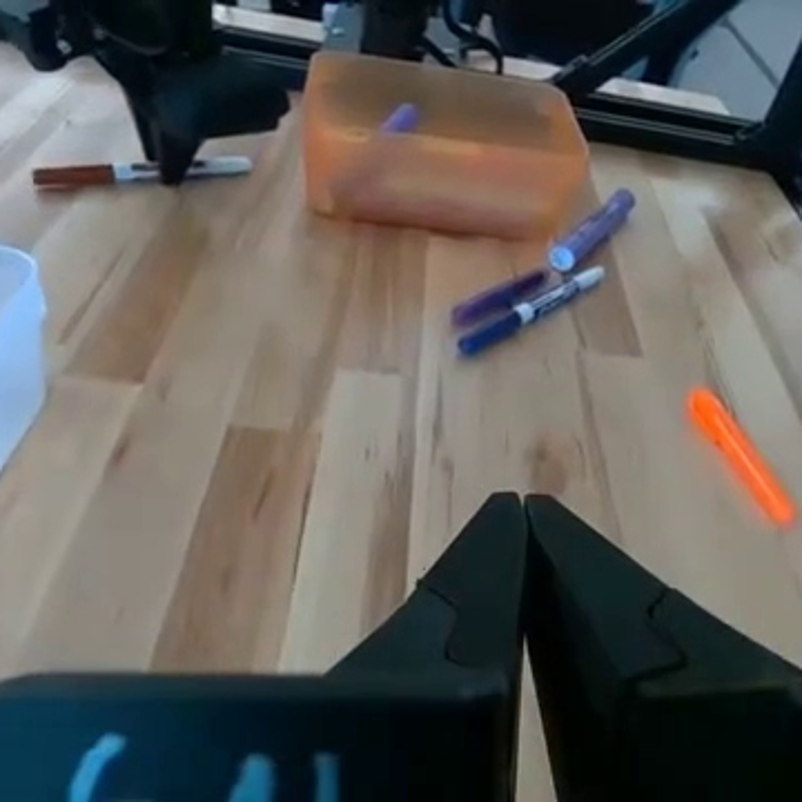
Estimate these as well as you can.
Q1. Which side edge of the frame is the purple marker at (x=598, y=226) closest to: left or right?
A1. right

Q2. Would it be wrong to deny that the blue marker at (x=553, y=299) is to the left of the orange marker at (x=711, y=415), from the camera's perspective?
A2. yes

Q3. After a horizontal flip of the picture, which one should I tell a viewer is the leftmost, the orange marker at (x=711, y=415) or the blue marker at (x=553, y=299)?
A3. the orange marker

